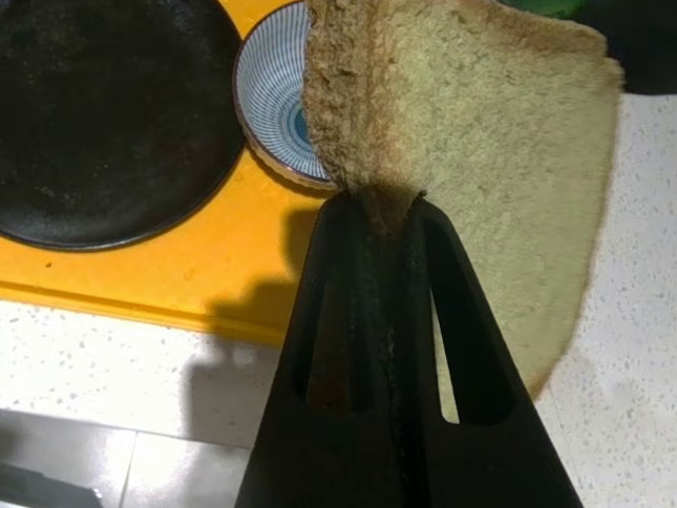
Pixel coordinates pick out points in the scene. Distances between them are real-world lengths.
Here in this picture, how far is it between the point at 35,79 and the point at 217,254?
0.147 metres

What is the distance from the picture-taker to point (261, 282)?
40.3 centimetres

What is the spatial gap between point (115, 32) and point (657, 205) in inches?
14.63

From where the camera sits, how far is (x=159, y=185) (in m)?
0.391

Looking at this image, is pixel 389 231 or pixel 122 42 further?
pixel 122 42

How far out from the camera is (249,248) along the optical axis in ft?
1.340

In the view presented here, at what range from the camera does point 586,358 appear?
0.436m

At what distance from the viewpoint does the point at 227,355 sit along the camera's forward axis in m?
0.389

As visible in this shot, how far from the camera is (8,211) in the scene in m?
0.368

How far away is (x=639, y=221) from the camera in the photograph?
1.523 ft

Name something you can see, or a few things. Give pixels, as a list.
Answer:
- bread (480, 130)

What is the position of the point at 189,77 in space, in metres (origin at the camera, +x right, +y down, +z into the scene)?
(-0.090, -0.107, 0.406)

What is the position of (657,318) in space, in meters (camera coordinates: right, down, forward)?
(0.208, 0.042, 0.452)

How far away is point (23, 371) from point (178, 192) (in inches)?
5.13

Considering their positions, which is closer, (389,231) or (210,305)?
(389,231)

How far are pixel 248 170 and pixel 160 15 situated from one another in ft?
0.356

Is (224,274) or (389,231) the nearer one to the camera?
(389,231)

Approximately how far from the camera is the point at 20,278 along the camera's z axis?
370 mm
